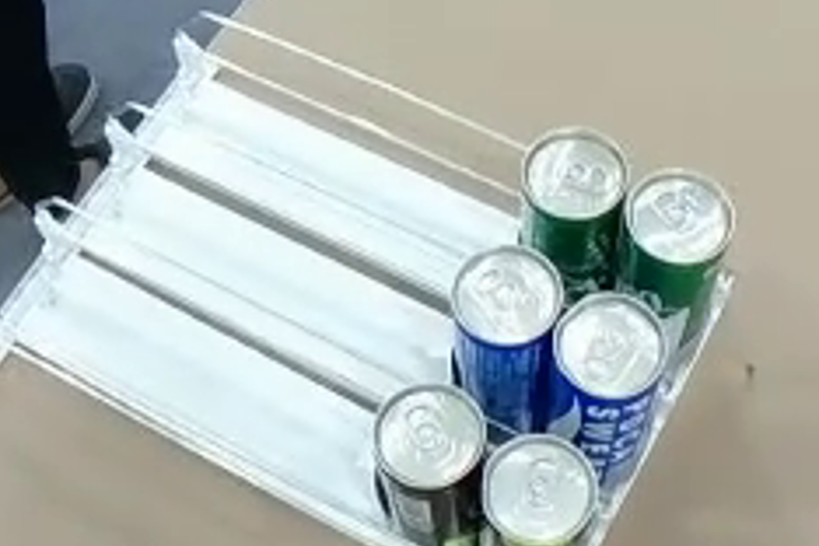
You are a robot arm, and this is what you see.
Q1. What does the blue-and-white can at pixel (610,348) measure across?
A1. 0.045 m.

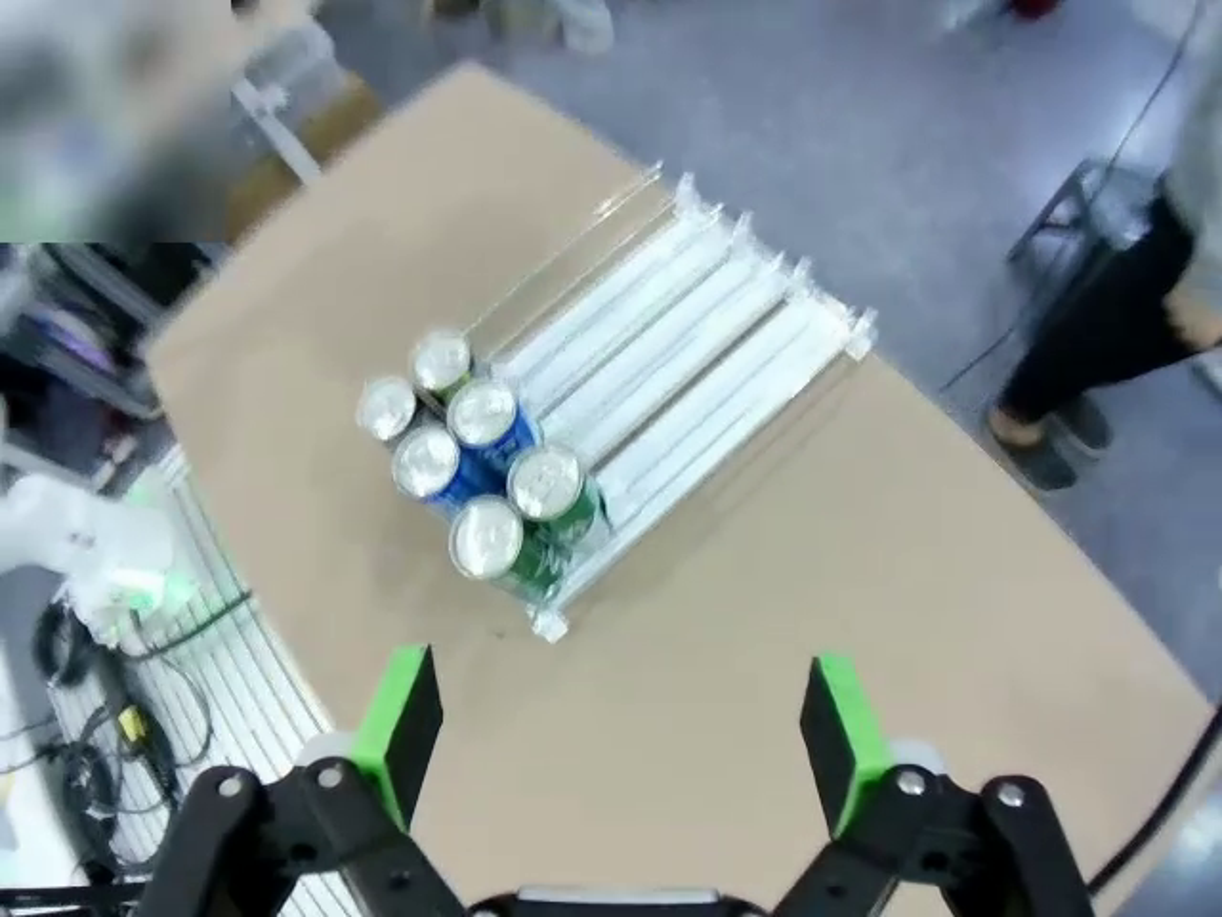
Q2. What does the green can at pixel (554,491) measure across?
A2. 0.047 m.

